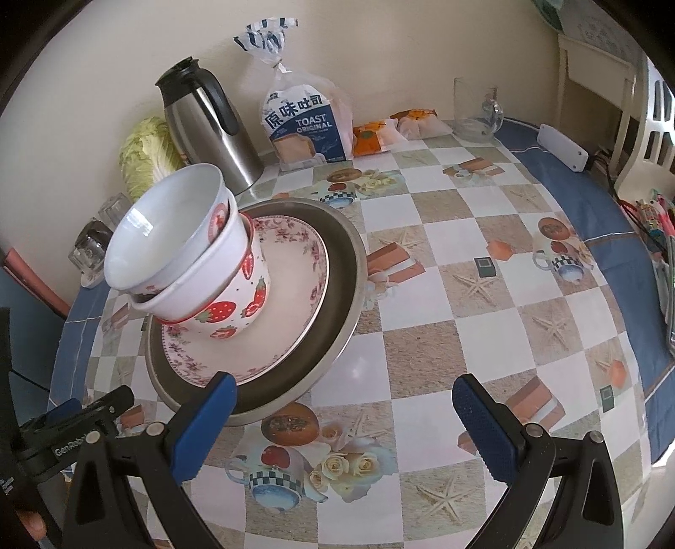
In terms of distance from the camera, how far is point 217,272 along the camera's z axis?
0.149 meters

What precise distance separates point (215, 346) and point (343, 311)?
128 millimetres

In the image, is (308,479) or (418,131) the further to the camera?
(418,131)

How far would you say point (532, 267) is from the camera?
0.733 ft

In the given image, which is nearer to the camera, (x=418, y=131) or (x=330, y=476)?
(x=330, y=476)

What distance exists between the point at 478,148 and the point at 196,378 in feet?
1.689

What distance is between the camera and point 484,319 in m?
0.211

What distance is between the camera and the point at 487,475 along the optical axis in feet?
0.470

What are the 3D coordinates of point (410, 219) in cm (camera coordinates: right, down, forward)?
(8.1, -9.2, 29.1)

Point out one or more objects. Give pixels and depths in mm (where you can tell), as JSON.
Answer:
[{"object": "strawberry bowl", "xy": [236, 304], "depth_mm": 175}, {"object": "white power strip", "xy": [561, 146]}, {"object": "steel thermos", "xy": [211, 127], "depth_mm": 313}, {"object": "metal plate", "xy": [341, 270], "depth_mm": 199}, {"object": "glass mug", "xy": [476, 110]}, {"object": "pink floral plate", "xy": [291, 296], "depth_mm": 227}]

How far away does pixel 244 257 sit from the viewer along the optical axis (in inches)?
6.56

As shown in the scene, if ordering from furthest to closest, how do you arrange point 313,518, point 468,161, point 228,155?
1. point 228,155
2. point 468,161
3. point 313,518

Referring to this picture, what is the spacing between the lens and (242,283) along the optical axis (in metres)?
0.171

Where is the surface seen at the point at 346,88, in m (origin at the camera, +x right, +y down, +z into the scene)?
(0.009, -0.414, 0.389)

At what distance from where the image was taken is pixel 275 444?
19.2 cm

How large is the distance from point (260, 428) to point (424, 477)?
0.144 m

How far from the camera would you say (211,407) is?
8.1cm

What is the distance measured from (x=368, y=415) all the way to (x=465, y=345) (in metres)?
0.102
